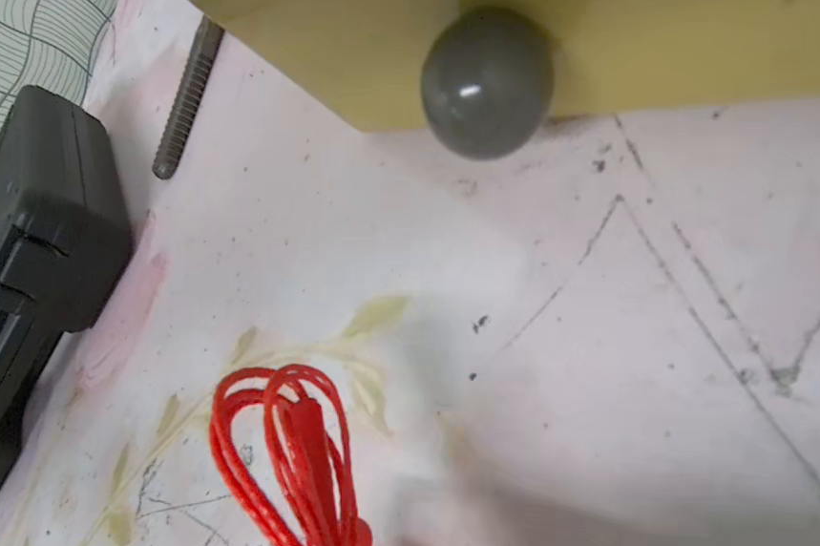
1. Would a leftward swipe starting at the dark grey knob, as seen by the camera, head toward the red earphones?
yes
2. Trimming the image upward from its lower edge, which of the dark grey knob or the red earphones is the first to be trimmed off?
the red earphones
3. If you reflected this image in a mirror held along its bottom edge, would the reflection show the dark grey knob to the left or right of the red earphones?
right
